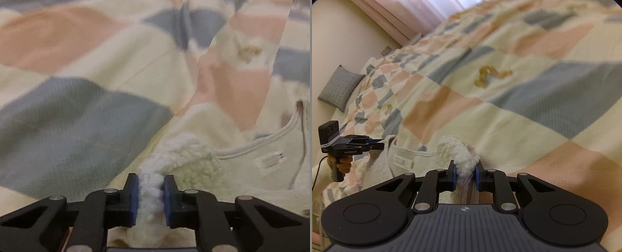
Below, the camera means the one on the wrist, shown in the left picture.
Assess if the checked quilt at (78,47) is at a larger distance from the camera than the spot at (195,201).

Yes.

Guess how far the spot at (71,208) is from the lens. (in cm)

About 9.0 cm.

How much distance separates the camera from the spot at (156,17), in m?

About 0.323 m.

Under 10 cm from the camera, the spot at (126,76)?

No.

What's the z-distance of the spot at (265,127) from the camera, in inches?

About 11.3 in.

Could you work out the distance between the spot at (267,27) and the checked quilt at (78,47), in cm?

About 42.6 cm.

